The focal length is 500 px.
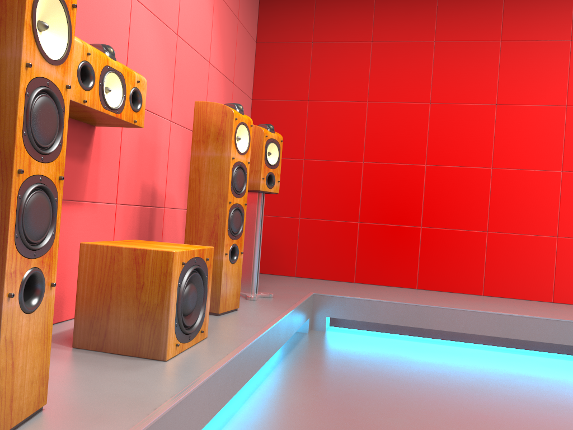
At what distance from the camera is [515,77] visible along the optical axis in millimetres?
3856

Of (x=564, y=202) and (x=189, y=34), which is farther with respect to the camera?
(x=564, y=202)

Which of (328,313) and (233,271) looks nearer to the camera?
(233,271)

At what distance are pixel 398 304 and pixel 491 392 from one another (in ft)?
3.20

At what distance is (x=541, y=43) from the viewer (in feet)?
12.5

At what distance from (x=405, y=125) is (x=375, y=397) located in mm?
2496

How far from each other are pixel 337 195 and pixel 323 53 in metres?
1.21

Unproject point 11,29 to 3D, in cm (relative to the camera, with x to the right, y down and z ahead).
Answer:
(-55, -37, 98)

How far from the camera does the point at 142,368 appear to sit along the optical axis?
1.53m

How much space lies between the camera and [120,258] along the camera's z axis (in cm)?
166

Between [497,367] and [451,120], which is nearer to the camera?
[497,367]

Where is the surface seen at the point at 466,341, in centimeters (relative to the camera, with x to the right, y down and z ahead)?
(121, 85, 333)

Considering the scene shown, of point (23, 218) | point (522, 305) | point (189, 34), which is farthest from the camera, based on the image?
point (522, 305)

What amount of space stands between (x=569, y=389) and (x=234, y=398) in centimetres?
168

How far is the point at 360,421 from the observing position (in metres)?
1.87

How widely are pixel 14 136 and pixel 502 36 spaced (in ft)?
12.7

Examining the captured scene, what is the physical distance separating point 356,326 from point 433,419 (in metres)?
1.55

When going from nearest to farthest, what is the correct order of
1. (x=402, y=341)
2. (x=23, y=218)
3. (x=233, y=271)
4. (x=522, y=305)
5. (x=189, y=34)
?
(x=23, y=218) < (x=233, y=271) < (x=189, y=34) < (x=402, y=341) < (x=522, y=305)

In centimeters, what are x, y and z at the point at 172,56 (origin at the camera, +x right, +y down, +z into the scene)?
(-65, -90, 281)

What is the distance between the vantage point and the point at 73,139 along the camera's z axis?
203cm

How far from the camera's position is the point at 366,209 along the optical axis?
409 centimetres

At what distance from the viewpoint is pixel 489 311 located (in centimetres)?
311

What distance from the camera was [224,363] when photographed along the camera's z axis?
1.64 m
